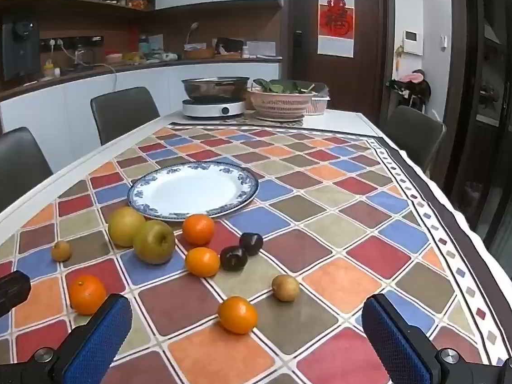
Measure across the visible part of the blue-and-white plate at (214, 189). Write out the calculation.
True size ≈ 21.6 cm
Edges: (127, 197), (258, 183)
Size in the image = √((258 - 127)² + (197 - 183)²) = 132 px
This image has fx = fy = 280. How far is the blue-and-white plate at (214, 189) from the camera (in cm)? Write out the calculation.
Depth = focal length × true size / size in the image = 280 × 21.6 / 132 = 45.8 cm
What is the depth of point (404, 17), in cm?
166.4
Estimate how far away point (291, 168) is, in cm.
55.9
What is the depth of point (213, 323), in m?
0.24
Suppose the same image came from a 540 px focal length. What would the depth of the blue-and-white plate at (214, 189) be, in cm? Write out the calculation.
Depth = focal length × true size / size in the image = 540 × 21.6 / 132 = 88.4 cm
